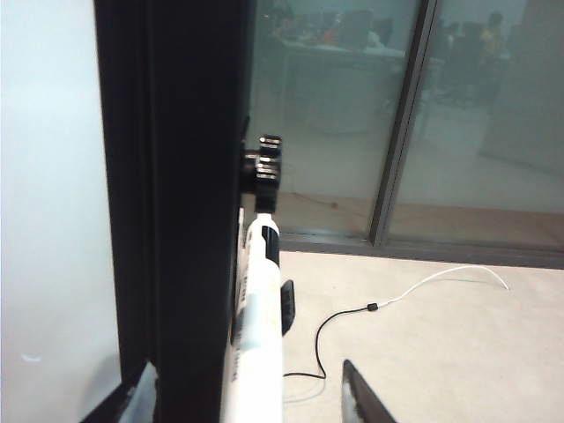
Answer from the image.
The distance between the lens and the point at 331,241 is 1.794 m.
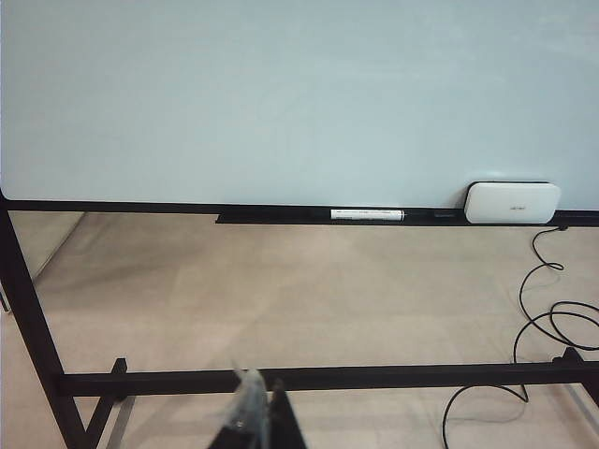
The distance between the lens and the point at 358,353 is 1.293 m.
